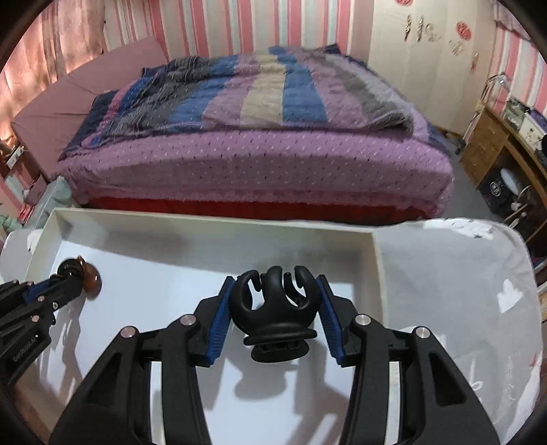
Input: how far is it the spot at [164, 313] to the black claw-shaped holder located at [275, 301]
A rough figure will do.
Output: 92 mm.
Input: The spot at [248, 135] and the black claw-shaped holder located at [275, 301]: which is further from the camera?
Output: The spot at [248, 135].
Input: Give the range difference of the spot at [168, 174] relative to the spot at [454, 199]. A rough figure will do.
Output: -410 mm.
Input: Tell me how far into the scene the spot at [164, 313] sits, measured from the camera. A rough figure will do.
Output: 128 mm.
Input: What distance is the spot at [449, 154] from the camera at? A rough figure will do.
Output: 659 mm.
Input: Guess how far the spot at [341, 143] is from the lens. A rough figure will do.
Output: 674 mm.
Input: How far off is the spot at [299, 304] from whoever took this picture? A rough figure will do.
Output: 94 mm.
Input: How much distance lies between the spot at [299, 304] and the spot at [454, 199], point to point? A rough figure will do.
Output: 1764 mm.
